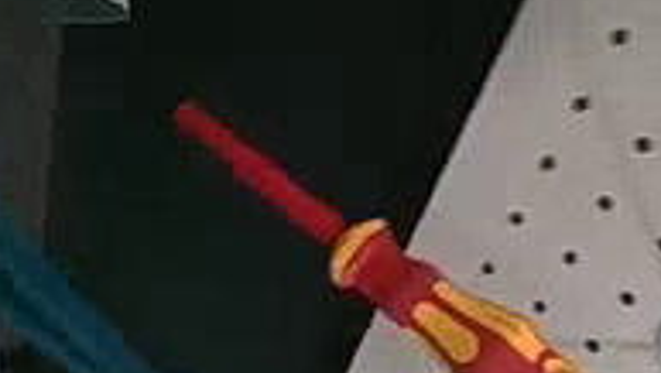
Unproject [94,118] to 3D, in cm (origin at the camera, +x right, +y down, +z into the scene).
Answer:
(-14.3, -4.1, 50.4)

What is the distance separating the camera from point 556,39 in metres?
0.281

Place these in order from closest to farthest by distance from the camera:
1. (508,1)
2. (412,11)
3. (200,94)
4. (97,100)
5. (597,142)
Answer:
(597,142) < (508,1) < (412,11) < (200,94) < (97,100)

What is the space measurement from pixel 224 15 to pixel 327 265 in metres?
0.142

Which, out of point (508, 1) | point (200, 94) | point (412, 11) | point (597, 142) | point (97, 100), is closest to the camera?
point (597, 142)

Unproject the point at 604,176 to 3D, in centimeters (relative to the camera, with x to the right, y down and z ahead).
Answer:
(10.8, -0.5, 28.1)

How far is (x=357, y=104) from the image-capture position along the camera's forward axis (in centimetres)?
37.4

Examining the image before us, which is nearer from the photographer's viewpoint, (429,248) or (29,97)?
(429,248)

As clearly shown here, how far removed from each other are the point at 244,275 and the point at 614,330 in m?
0.237

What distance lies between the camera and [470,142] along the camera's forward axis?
1.034 ft

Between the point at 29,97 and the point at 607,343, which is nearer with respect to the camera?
the point at 607,343

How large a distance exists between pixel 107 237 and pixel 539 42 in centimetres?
34.7

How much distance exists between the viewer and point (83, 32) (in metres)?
0.487

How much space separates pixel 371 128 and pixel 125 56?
174mm

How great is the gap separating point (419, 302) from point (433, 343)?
0.046 feet

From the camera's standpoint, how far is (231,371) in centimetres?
49.5

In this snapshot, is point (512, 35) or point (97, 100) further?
point (97, 100)

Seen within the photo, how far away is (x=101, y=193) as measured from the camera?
1.713ft

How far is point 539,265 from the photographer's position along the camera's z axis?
308mm

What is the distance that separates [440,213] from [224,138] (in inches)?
4.09

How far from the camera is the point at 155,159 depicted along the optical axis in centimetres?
48.0

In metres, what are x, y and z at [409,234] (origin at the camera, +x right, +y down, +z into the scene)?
(0.041, 0.024, 0.375)

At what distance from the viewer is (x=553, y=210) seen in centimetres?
29.8
